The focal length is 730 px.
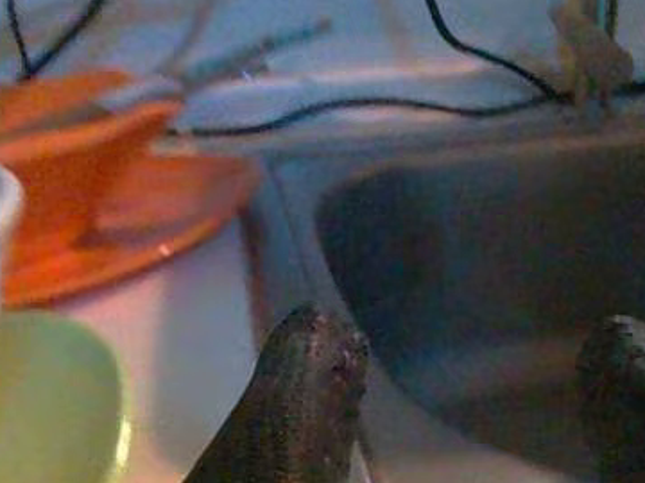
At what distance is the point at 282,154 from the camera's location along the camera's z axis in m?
0.472

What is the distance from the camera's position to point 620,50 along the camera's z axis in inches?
18.70

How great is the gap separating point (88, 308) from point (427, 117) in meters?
0.328

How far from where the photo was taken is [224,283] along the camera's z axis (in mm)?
300

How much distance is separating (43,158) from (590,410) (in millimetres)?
223

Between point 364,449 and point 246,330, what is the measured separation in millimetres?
89

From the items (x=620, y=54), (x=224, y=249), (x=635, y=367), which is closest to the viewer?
(x=635, y=367)

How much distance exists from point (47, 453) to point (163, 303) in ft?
0.362

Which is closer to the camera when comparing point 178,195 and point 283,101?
point 178,195

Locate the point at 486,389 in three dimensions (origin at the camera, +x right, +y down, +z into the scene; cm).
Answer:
(11.5, 10.5, 49.3)

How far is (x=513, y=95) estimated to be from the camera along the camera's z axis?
0.553 meters

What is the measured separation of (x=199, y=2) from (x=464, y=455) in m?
0.423

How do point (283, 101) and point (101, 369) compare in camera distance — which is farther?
point (283, 101)

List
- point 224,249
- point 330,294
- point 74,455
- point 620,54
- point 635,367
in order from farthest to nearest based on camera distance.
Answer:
point 620,54
point 224,249
point 330,294
point 74,455
point 635,367

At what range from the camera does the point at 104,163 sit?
0.298m

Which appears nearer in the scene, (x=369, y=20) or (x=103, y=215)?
(x=103, y=215)

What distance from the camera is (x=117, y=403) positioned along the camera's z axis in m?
0.186

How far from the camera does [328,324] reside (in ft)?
0.307

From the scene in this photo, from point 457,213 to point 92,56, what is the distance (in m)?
0.268

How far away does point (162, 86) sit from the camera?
355 millimetres

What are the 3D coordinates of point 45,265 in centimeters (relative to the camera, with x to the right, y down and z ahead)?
(-11.5, 1.1, 31.7)

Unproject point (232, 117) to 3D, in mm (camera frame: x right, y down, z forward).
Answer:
(-63, -87, 534)

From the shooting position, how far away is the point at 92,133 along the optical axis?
0.898 ft
